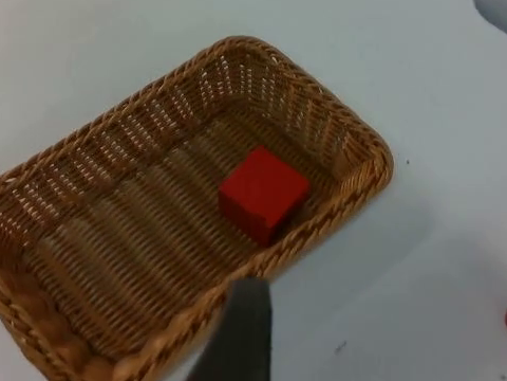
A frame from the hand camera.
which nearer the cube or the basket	the cube
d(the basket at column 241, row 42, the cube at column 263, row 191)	5.9 inches
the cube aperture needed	2.1 inches
